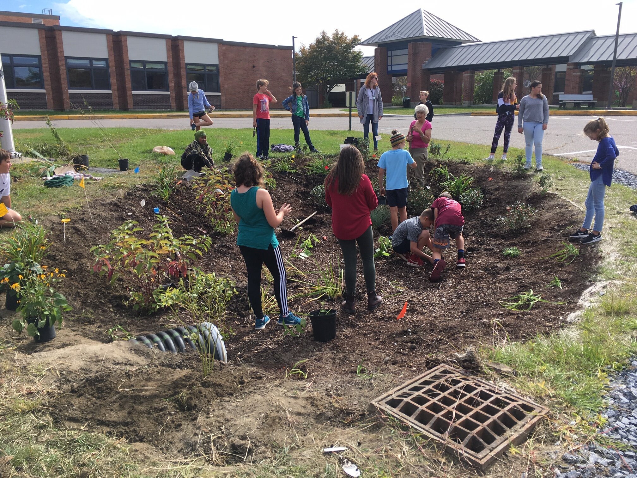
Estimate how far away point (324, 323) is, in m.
4.516
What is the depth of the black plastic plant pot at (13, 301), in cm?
448.0
